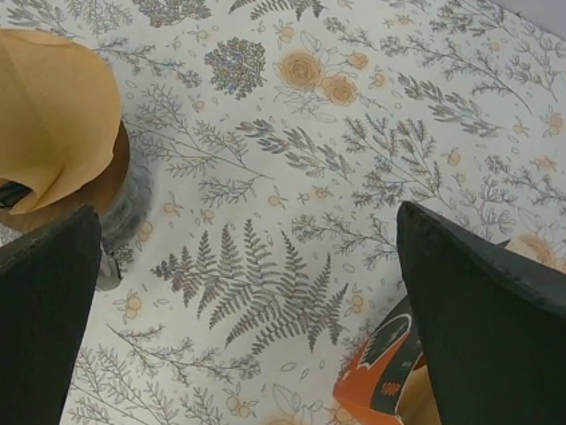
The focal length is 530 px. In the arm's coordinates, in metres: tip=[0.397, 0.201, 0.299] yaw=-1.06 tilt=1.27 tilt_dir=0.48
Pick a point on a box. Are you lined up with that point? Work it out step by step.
Box: at (385, 385)
Going straight down, the gripper lands at: (216, 317)
Error right in the picture ≈ 0.100 m
Error up in the picture ≈ -0.049 m
Picture right, in the arm's axes = (cos(yaw), sin(yaw)) = (cos(-1.06), sin(-1.06)) = (0.489, -0.872)
Picture up, in the arm's axes = (-sin(yaw), cos(yaw)) = (0.872, 0.489)
Move = error right * picture right + error up * picture up = 0.100 * (0.489, -0.872) + (-0.049) * (0.872, 0.489) = (0.006, -0.111) m
Goal = tip + move = (0.397, 0.201) + (0.006, -0.111) = (0.403, 0.090) m
Distance to move = sqrt(0.006^2 + (-0.111)^2) = 0.111 m
Lined up (within 0.02 m)? 0.111 >= 0.02, so no
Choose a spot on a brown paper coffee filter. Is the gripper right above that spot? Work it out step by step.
Brown paper coffee filter: at (23, 108)
Going straight down, the gripper lands at: (216, 317)
Error right in the picture ≈ -0.118 m
Error up in the picture ≈ 0.100 m
Picture right, in the arm's axes = (cos(yaw), sin(yaw)) = (cos(-1.06), sin(-1.06)) = (0.489, -0.872)
Picture up, in the arm's axes = (-sin(yaw), cos(yaw)) = (0.872, 0.489)
Move = error right * picture right + error up * picture up = -0.118 * (0.489, -0.872) + 0.100 * (0.872, 0.489) = (0.029, 0.152) m
Goal = tip + move = (0.397, 0.201) + (0.029, 0.152) = (0.426, 0.353) m
Distance to move = sqrt(0.029^2 + 0.152^2) = 0.155 m
Lined up (within 0.02 m)? 0.155 >= 0.02, so no
